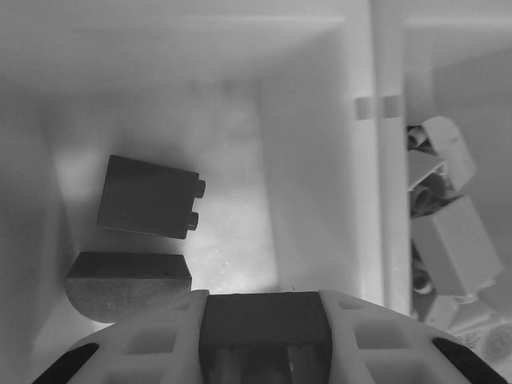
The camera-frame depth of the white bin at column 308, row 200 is 0.123 m.
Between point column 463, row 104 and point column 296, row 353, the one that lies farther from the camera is point column 463, row 104.
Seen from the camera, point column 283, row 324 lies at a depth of 0.070 m.
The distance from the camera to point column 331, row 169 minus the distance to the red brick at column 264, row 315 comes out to 0.031 m.
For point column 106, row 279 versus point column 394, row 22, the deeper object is point column 106, row 279.
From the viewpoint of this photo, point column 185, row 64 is 0.110 m away.
